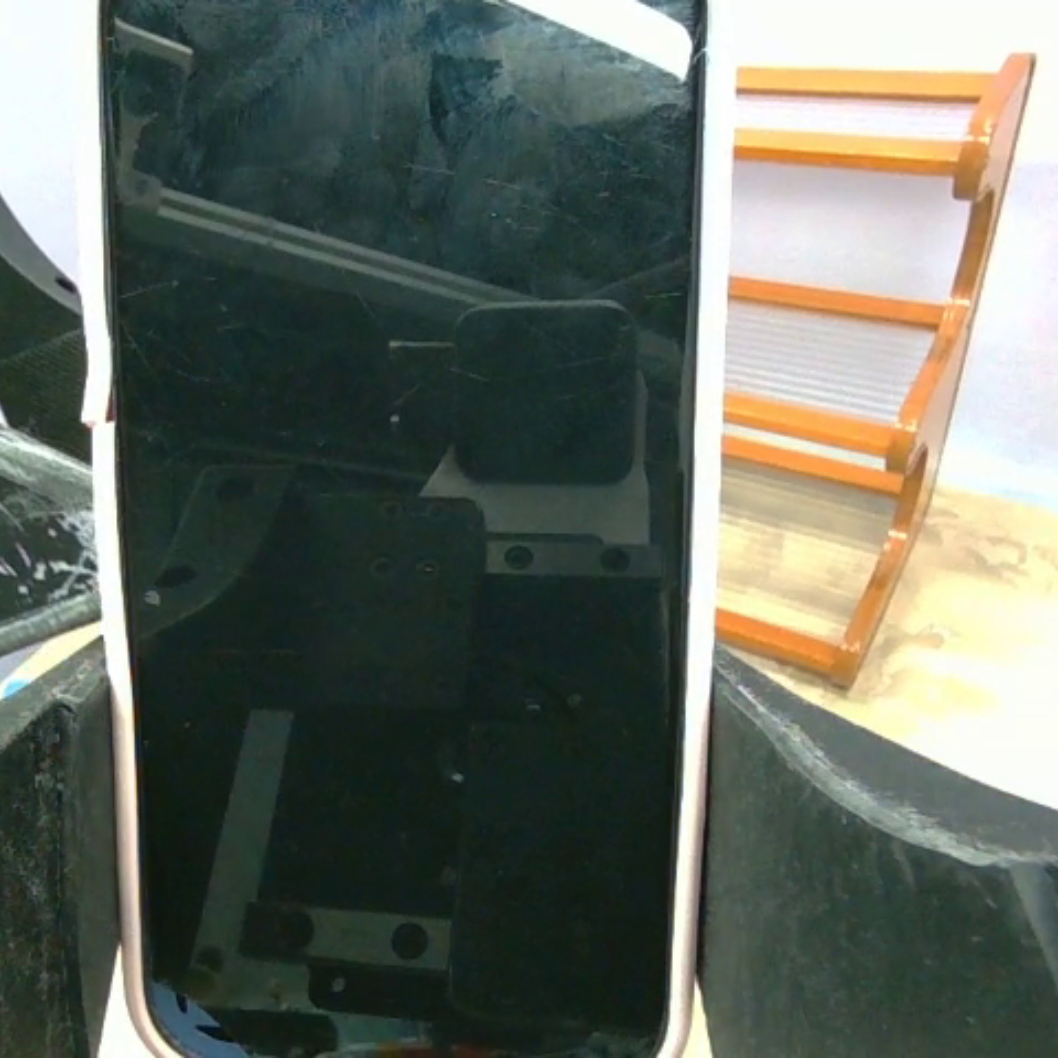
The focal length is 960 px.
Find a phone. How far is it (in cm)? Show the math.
Pixel: (408, 347)
Endpoints: (98, 529), (713, 529)
Apparent span = 713 - 98 = 615 px
Physical span ≈ 7.4 cm
Depth = focal length · physical span / apparent span = 960 · 7.4 / 615 = 11.6 cm
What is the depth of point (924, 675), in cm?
57.3
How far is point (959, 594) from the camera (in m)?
0.613
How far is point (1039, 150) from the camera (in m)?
0.538
